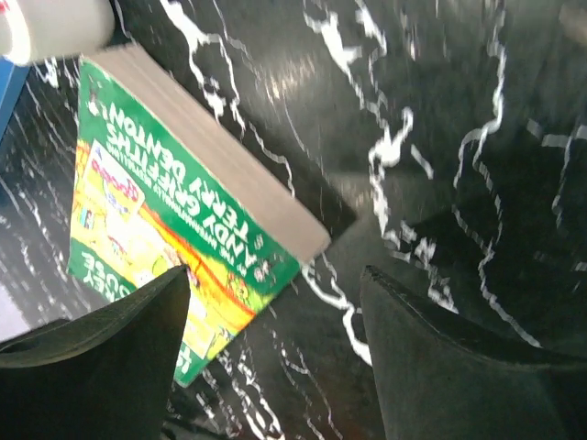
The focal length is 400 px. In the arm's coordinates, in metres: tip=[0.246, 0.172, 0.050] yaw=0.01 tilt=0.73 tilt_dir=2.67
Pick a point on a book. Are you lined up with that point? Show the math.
Book: at (182, 202)
Spot straight below the gripper: (281, 252)
Error right in the image ≈ -0.055 m
Error up in the image ≈ 0.006 m
Image right, in the arm's axes = (cos(yaw), sin(yaw)) = (cos(0.01), sin(0.01)) = (1.000, 0.010)
Image up, in the arm's axes = (-sin(yaw), cos(yaw)) = (-0.010, 1.000)
Move = error right × image right + error up × image up = -0.055 × (1.000, 0.010) + 0.006 × (-0.010, 1.000) = (-0.055, 0.005) m
Goal = tip + move = (0.246, 0.172) + (-0.055, 0.005) = (0.191, 0.177) m
Length of the move = √((-0.055)² + 0.005²) = 0.055 m
Lined up (within 0.02 m)? 0.055 ≥ 0.02, so no
